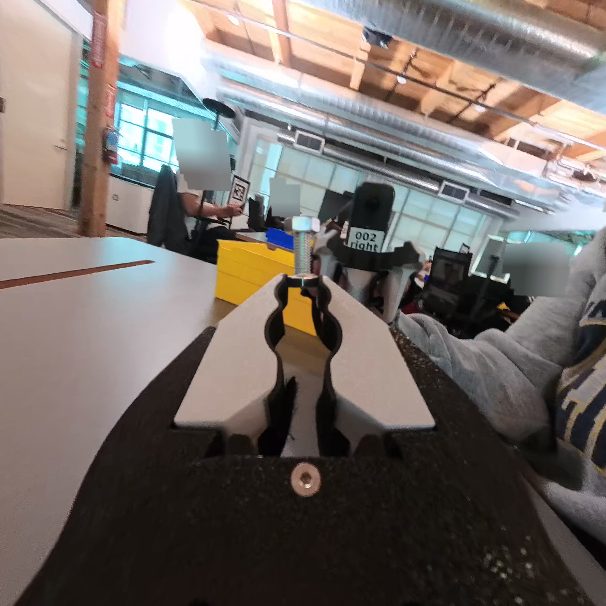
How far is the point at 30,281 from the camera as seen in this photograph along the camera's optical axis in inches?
12.61

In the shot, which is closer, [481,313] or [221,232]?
[221,232]

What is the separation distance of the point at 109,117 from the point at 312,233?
12.845 ft

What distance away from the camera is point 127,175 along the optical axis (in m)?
4.650

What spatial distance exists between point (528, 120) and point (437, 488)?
5.166 meters

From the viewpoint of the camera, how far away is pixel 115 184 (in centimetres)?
372.9

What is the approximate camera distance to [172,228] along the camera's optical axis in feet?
6.194

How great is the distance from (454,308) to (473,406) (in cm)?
263.7

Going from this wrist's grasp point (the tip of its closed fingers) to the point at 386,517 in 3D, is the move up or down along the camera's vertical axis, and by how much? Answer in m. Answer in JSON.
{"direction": "down", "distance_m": 0.054}

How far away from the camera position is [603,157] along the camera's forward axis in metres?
3.813

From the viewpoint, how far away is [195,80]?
4.003m

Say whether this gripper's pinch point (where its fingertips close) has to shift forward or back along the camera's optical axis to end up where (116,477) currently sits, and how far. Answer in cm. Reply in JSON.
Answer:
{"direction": "back", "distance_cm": 9.8}

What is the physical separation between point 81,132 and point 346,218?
173.89 inches

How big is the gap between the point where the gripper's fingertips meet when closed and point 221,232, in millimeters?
1975

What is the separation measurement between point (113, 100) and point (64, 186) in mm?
2014

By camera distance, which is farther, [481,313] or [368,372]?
[481,313]

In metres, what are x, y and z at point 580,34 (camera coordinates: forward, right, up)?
(1.946, 2.123, 2.053)

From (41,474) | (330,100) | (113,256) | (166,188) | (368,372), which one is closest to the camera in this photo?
(368,372)

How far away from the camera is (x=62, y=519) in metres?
0.120

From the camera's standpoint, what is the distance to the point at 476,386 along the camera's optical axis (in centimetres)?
30.4

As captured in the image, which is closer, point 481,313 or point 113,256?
point 113,256

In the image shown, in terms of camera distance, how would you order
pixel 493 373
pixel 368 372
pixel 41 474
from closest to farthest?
pixel 368 372 → pixel 41 474 → pixel 493 373

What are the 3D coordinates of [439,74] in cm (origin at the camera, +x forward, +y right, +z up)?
(352.7, 189.8, 316.8)

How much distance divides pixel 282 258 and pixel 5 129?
15.255 ft

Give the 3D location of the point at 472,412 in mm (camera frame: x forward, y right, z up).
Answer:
(66, 44, -28)

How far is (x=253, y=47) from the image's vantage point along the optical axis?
4221 millimetres

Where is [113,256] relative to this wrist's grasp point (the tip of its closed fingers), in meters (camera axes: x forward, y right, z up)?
(0.369, -0.387, 0.078)
